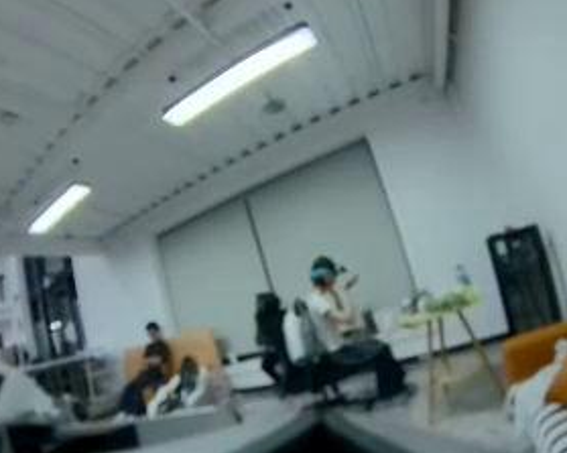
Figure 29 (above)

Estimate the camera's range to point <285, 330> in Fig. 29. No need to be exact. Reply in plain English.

2.2 m, roughly.

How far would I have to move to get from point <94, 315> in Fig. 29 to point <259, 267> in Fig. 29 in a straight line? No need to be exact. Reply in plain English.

roughly 3.6 m

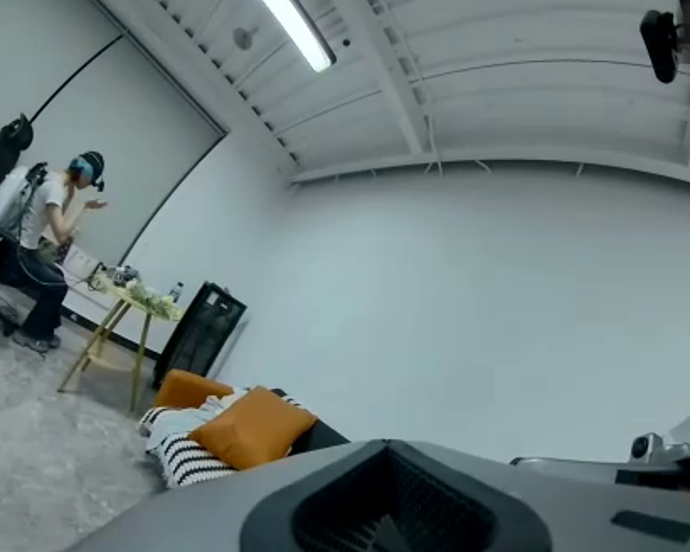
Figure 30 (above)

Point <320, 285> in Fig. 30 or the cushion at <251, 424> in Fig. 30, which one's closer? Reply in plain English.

It looks like the cushion at <251, 424> in Fig. 30 is nearer.

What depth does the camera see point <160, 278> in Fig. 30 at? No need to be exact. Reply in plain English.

Maybe 2.5 m.

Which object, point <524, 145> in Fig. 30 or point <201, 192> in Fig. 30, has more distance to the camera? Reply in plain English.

Point <201, 192> in Fig. 30 is deeper.

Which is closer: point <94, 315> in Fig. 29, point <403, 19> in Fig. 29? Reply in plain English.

Point <403, 19> in Fig. 29 is nearer.

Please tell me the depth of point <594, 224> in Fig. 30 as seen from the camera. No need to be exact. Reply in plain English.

Looks like 1.0 m.

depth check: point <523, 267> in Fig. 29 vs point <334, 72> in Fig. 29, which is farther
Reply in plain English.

Point <334, 72> in Fig. 29 is farther.

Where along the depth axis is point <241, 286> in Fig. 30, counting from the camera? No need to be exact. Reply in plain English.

Its depth is about 2.7 m.

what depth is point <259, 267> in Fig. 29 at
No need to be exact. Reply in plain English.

3.9 m or so.

